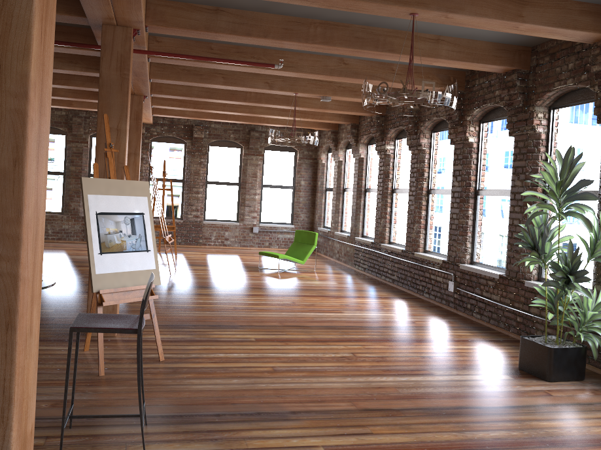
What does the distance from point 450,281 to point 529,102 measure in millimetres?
2786

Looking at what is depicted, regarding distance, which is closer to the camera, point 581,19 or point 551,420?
point 551,420

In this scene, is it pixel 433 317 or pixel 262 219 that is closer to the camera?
pixel 433 317

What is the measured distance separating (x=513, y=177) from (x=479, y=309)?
71.4 inches

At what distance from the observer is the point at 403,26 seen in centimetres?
615

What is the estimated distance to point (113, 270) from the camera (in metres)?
4.81

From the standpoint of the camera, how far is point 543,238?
531 cm

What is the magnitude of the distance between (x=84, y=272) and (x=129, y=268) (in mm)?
5263

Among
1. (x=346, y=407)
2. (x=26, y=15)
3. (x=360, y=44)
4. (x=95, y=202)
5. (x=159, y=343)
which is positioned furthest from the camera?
(x=360, y=44)

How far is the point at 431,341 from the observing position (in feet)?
21.1

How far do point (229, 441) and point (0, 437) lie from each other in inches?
89.0

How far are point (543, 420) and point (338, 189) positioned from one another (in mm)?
9891

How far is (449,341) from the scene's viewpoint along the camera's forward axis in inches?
256

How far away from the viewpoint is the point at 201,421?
12.6 ft

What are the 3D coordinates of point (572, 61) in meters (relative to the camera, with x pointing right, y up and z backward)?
(2.83, 1.71, -6.02)

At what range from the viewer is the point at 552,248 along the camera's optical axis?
5721mm

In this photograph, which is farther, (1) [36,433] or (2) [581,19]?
(2) [581,19]

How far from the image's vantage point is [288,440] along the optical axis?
364 cm

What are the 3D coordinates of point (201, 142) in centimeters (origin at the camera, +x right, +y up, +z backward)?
(-256, 212, -1480)

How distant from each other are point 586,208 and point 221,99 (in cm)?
675

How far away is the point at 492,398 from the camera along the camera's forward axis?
4687mm

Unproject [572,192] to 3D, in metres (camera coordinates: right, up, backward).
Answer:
(2.38, 0.28, -5.12)

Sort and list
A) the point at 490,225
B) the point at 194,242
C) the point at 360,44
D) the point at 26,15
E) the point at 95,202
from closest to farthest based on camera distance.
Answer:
1. the point at 26,15
2. the point at 95,202
3. the point at 360,44
4. the point at 490,225
5. the point at 194,242
